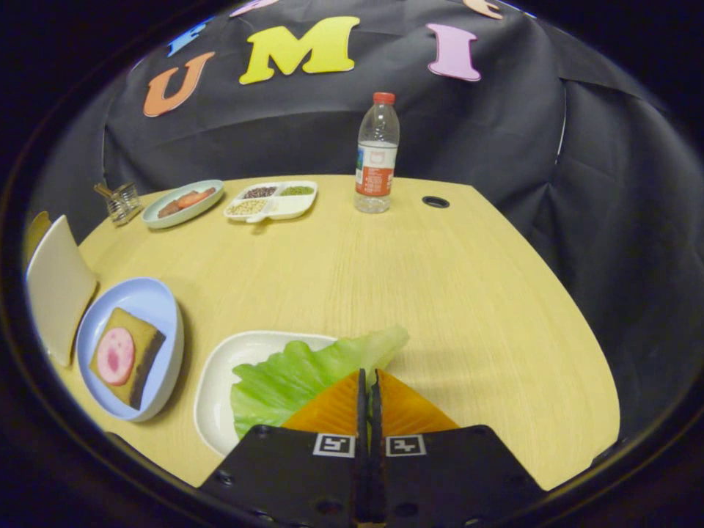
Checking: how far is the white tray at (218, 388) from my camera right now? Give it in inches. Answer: 5.9 inches.
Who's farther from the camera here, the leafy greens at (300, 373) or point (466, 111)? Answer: Point (466, 111).
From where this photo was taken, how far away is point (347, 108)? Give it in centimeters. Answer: 53.2 centimeters.
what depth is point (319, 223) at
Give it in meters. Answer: 0.373 meters.
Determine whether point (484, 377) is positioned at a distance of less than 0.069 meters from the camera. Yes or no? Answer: No.
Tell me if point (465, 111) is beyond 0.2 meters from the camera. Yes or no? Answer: Yes.
